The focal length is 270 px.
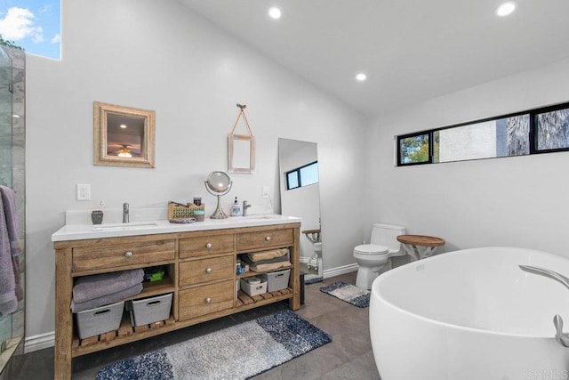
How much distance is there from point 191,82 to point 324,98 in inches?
67.1

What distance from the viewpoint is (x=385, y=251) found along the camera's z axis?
9.91 ft

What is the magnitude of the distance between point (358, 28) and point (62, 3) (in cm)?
235

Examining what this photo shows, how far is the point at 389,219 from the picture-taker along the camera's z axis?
143 inches

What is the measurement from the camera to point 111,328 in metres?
1.80

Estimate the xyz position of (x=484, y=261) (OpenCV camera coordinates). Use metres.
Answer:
(1.70, 0.61, 2.30)

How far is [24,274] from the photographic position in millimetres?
1915

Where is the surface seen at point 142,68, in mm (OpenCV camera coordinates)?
(-1223, -1051, 2330)

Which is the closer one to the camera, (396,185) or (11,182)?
(11,182)

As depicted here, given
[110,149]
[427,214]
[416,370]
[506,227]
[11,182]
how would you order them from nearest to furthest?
[416,370], [11,182], [110,149], [506,227], [427,214]

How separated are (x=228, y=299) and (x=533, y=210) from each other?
2793 mm

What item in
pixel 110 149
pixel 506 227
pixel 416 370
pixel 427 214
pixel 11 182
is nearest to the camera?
pixel 416 370

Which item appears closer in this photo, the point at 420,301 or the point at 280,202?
the point at 420,301

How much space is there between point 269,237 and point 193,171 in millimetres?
956

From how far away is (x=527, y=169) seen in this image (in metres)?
2.47

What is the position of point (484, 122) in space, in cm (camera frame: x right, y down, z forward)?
(208, -70, 280)

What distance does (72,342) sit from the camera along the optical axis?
1.66 metres

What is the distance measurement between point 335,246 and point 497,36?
2669mm

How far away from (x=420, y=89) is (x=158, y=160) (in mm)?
2874

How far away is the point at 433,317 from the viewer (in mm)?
2035

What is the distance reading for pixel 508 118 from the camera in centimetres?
265

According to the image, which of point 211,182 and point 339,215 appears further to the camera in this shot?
point 339,215

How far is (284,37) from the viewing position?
105 inches
